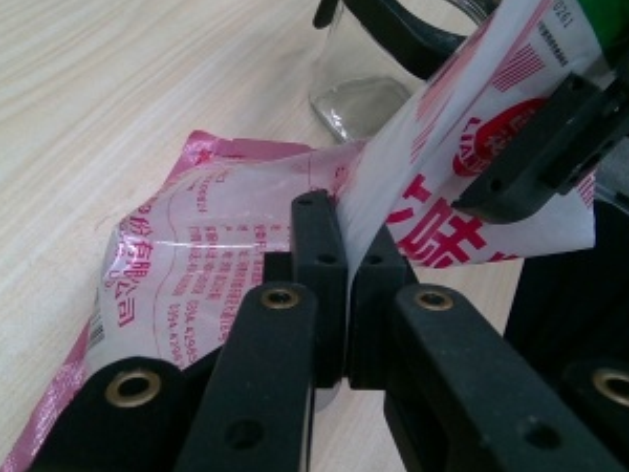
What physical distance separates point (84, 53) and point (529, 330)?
13.98 inches

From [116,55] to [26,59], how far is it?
0.146 ft

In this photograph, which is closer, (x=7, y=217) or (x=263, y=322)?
(x=263, y=322)

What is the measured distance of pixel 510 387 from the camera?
57 millimetres

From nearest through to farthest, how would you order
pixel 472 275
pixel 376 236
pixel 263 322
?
pixel 263 322, pixel 376 236, pixel 472 275

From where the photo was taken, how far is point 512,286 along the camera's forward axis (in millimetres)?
235

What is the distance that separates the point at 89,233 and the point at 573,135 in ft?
0.59

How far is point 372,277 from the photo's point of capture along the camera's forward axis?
0.08m

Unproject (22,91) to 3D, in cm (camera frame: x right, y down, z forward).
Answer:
(-14.4, -7.2, 21.8)

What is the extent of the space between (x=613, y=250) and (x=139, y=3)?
15.87 inches

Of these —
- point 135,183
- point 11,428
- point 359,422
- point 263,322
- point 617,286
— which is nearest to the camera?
point 263,322

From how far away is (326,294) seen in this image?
0.08 metres

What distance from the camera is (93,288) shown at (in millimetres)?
178

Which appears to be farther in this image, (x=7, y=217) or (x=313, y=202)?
(x=7, y=217)

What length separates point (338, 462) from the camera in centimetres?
17.0

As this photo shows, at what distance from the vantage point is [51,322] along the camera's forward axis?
0.551 feet

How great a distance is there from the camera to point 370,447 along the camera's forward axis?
176 millimetres

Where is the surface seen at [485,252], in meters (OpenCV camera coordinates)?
(0.059, 0.006, 0.159)

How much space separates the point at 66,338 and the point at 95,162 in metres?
0.08

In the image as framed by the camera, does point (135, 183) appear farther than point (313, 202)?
Yes

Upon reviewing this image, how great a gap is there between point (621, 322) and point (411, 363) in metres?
0.36

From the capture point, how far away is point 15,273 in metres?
0.17

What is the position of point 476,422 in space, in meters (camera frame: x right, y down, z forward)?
(0.018, 0.021, 0.051)
